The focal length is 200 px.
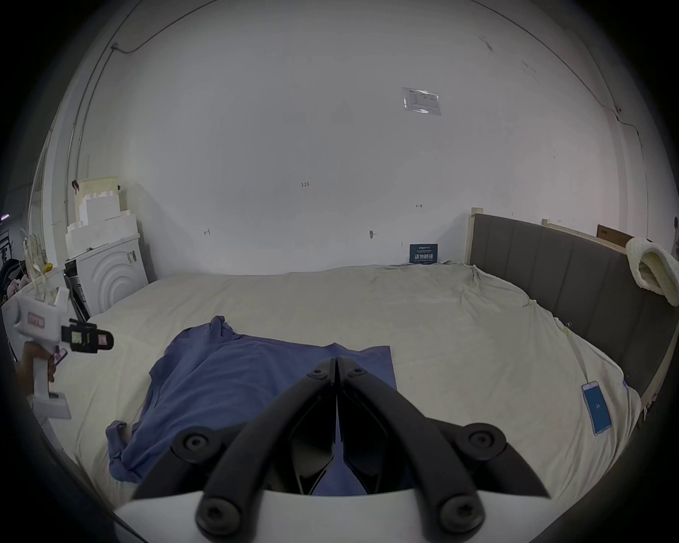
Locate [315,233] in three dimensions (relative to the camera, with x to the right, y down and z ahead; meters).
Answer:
(-0.132, -0.205, 1.059)

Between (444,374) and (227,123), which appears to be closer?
(444,374)

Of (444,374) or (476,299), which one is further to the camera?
(476,299)

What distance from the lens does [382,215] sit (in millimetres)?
1031

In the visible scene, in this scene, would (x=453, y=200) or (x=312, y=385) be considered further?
(x=453, y=200)

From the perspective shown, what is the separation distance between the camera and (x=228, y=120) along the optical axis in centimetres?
82.8

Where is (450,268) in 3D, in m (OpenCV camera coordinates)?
(0.567, -0.021, 0.938)

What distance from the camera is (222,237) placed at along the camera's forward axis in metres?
1.058

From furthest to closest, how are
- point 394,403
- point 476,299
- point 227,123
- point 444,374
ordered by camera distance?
point 227,123 → point 476,299 → point 444,374 → point 394,403

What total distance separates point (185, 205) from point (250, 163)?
521mm

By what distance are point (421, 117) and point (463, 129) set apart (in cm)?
28.1

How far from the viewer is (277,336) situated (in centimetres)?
52.6

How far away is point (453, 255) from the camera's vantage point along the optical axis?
43.32 inches

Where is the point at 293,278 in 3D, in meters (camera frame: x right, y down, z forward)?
(-0.227, 0.032, 0.969)

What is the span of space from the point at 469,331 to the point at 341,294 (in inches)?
18.31

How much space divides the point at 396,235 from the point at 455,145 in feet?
2.179

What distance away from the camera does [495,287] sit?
66.4 cm

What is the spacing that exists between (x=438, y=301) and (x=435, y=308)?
0.174ft

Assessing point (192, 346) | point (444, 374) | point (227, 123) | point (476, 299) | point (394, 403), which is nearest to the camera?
point (394, 403)

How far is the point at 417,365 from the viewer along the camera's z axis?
39.9 centimetres

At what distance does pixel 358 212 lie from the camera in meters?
1.025

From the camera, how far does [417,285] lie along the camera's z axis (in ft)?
2.587

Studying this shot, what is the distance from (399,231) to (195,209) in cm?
123.1
